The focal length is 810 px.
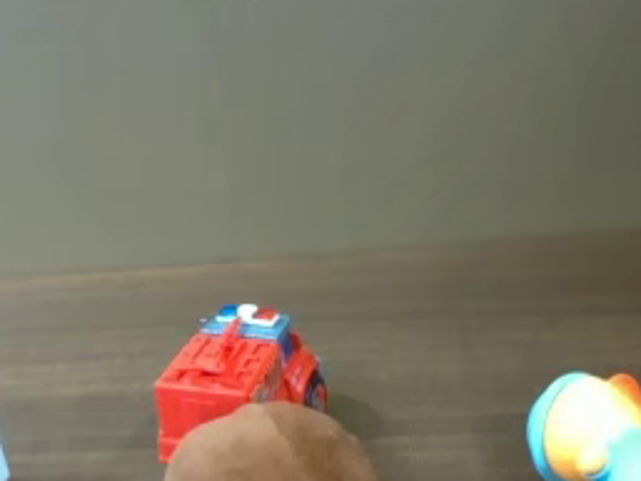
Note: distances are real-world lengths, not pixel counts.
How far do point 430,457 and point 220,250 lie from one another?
0.284m

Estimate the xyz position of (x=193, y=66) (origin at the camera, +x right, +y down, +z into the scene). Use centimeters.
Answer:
(-8.9, -12.2, 57.3)

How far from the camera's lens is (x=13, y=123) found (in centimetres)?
58.6

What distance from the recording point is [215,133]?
594 mm

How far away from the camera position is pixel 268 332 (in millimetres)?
390

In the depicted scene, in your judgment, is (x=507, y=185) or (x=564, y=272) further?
(x=507, y=185)

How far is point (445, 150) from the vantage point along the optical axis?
0.604 meters

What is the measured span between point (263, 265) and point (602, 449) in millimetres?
335

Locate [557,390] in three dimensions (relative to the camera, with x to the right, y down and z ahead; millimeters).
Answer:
(109, 69, 370)

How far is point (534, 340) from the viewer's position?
49.8 centimetres

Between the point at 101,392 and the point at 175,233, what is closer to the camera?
the point at 101,392

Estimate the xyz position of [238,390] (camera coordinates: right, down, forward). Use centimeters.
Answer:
(-3.6, 6.5, 35.0)

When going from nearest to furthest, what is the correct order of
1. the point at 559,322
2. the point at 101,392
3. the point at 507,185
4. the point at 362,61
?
the point at 101,392 → the point at 559,322 → the point at 362,61 → the point at 507,185

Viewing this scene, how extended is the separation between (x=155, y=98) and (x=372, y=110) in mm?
156

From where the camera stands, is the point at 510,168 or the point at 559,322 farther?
the point at 510,168

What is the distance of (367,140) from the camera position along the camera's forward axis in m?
0.600

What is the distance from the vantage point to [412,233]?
63.0 cm

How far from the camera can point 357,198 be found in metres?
0.617

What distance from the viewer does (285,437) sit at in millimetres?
284

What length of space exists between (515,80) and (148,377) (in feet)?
1.075

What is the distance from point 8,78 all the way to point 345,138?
242 mm

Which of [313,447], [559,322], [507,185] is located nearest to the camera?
[313,447]

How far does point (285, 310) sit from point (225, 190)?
0.113m
